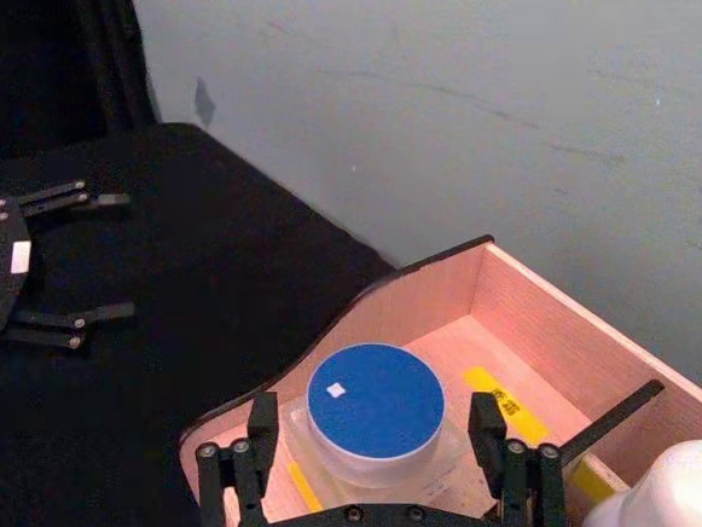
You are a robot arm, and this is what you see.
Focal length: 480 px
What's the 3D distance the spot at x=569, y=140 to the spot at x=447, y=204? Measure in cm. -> Straight line: 11.9 cm.
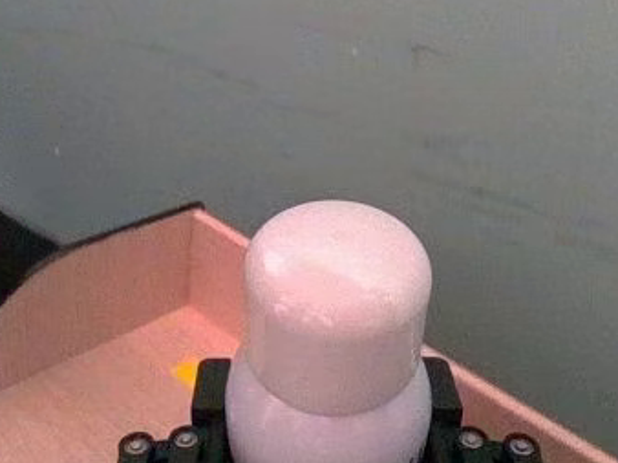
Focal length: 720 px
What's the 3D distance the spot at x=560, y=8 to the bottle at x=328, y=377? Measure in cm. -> Straight line: 21.7 cm.
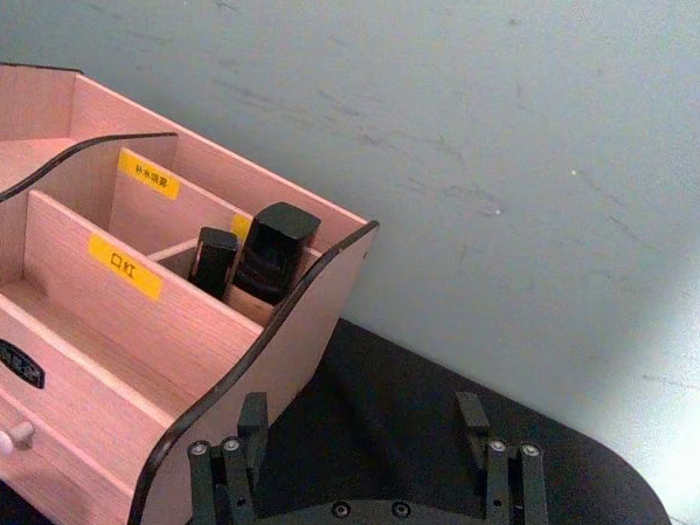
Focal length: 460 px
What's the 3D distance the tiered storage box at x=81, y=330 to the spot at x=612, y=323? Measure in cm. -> Straight line: 39.7 cm.
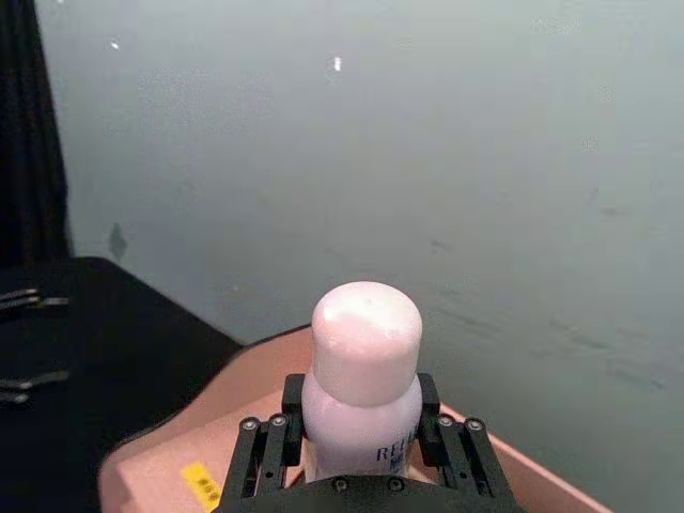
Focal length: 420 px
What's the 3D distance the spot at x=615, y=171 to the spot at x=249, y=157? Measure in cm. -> Straight line: 36.8 cm.
